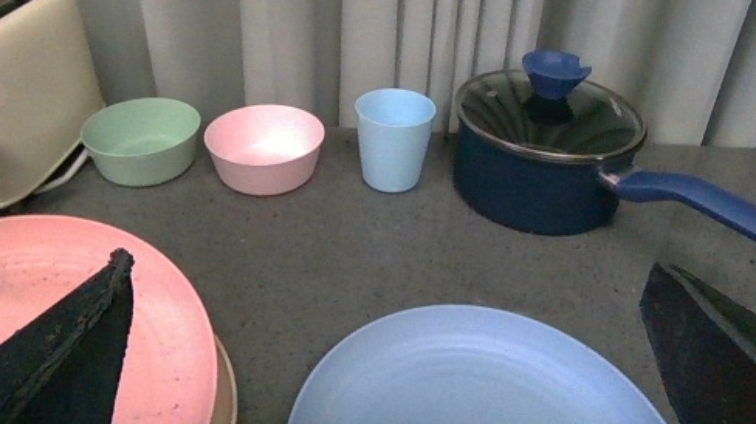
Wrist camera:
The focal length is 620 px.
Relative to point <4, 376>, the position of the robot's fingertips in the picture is higher.
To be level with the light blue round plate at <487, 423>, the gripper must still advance 0.165 m.
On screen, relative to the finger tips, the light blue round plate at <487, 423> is lower.
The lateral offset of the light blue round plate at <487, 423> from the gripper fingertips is 0.087 m to the right.
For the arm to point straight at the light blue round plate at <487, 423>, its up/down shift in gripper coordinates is 0.270 m down.
